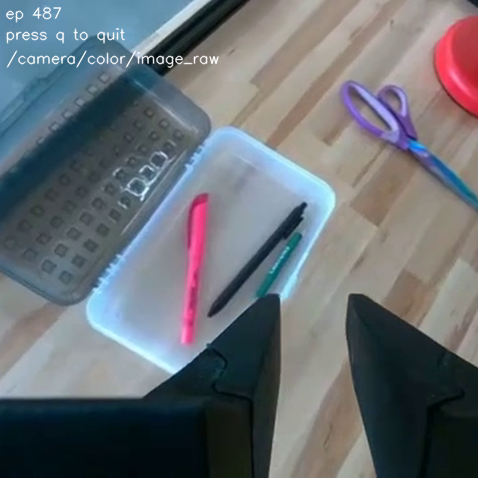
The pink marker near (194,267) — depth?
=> Looks like 388 mm.
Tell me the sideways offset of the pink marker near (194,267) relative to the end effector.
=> 89 mm left to line up with the pink marker near (194,267).
